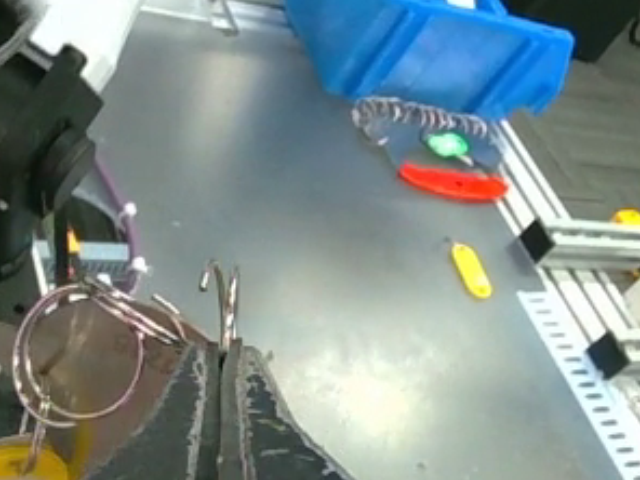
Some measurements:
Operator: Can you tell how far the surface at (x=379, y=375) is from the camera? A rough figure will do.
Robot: 60 cm.
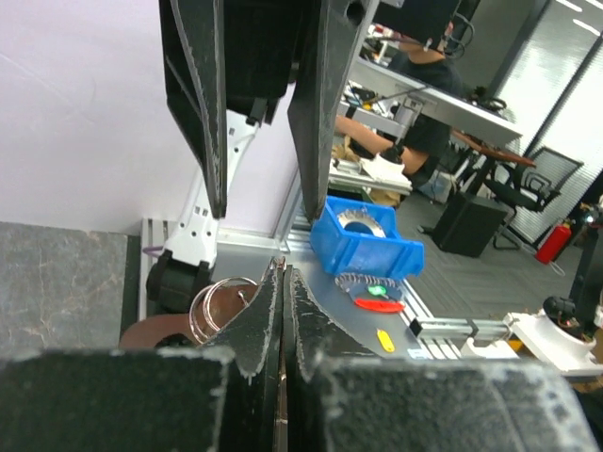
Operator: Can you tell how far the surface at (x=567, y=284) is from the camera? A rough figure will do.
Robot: 342 cm.
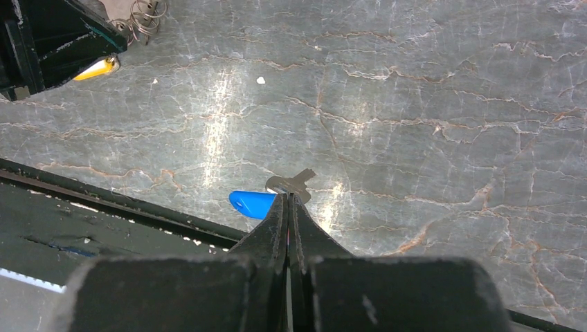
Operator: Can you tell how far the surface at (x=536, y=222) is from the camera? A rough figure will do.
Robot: 27 cm.
